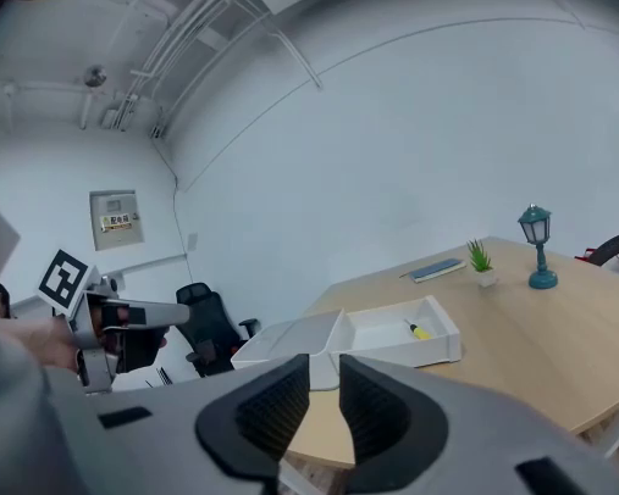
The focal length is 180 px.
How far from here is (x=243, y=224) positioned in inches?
59.36

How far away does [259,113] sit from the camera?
1.31 metres

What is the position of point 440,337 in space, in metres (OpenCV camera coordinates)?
(0.210, 0.141, 0.233)

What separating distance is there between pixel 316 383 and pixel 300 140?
133.9cm

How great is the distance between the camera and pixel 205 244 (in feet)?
5.87

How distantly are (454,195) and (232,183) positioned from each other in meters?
1.62

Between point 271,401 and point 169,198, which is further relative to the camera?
point 169,198

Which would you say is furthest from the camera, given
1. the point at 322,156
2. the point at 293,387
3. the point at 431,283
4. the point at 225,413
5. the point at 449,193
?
the point at 322,156

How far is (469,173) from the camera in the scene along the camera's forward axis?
78.1cm

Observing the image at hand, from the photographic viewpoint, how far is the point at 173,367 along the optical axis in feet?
4.20

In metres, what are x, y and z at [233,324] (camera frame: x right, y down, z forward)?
(-0.812, 0.804, 1.780)

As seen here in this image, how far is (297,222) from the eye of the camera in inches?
50.38

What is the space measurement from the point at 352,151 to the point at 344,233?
0.51 m

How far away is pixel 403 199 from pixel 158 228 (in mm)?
2183

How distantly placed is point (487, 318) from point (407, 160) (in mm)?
938

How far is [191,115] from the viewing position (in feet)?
5.59

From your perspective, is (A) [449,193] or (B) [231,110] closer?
(A) [449,193]

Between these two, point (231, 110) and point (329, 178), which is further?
point (231, 110)

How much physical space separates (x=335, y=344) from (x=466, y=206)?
103.5 cm

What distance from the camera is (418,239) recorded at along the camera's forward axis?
94.9cm

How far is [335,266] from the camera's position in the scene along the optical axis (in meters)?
1.19

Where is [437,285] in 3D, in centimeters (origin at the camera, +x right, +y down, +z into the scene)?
(43.6, 12.4, 53.4)

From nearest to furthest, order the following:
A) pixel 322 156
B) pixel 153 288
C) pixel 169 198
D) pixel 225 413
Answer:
pixel 225 413 < pixel 322 156 < pixel 153 288 < pixel 169 198
